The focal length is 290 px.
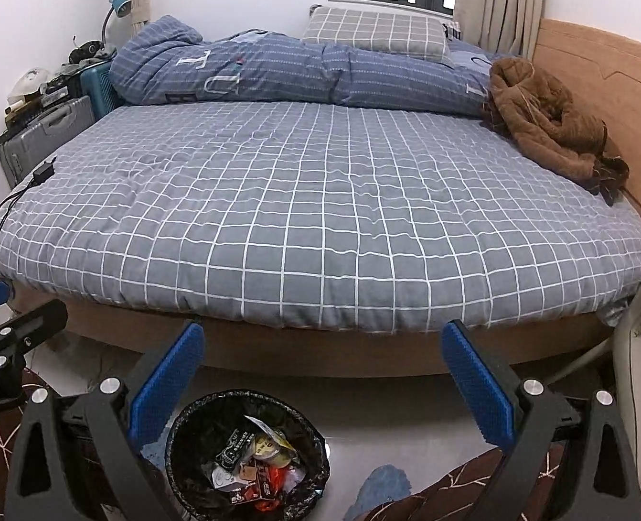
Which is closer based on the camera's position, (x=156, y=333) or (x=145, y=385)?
(x=145, y=385)

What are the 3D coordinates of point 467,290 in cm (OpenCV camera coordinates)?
(19.6, 4.2, 35.8)

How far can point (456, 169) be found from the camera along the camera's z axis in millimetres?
578

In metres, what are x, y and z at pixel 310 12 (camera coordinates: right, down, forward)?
(-0.056, -1.188, 1.049)

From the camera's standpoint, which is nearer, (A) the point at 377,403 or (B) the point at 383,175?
(B) the point at 383,175

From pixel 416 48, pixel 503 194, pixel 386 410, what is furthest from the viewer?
pixel 416 48

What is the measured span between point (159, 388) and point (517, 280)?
0.437 metres

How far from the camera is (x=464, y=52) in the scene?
92.8 centimetres

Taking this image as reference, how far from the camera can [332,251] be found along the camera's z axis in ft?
1.239

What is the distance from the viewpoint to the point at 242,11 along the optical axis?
103.3 centimetres

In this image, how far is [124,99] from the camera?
995 mm

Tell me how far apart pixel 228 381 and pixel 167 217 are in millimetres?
514

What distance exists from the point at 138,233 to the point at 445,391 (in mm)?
823

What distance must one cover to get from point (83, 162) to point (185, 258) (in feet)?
1.938

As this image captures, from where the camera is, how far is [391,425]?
0.665 meters

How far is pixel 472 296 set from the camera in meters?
0.356

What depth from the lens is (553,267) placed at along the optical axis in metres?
0.362

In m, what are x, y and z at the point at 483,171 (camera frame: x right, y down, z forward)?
(0.374, -0.200, 0.581)

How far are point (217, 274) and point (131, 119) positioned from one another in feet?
3.180

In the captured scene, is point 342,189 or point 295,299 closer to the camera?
point 295,299

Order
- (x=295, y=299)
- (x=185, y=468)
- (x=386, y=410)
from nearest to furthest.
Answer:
(x=295, y=299) < (x=185, y=468) < (x=386, y=410)

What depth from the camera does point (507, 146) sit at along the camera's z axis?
0.776 metres

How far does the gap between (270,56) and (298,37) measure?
42.1 cm
